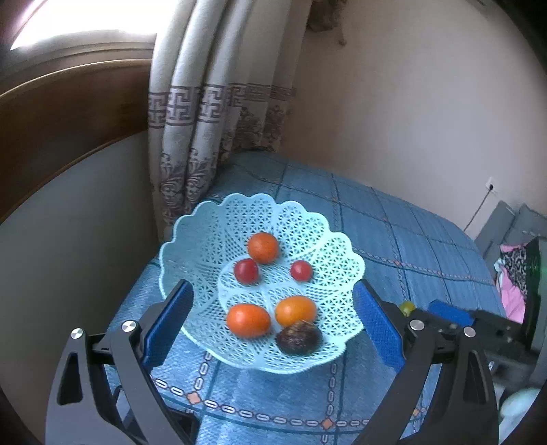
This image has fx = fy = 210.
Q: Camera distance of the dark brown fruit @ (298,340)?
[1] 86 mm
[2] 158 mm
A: 2
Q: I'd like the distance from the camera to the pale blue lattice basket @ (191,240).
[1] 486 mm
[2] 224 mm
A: 2
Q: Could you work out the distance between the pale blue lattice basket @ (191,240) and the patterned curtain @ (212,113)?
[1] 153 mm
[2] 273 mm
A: 1
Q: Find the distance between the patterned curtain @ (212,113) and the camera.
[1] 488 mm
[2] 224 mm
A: 2
